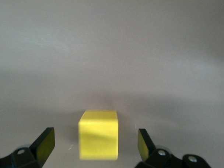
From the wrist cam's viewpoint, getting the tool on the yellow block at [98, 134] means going down.
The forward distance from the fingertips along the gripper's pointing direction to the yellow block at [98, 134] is 1.5 cm.
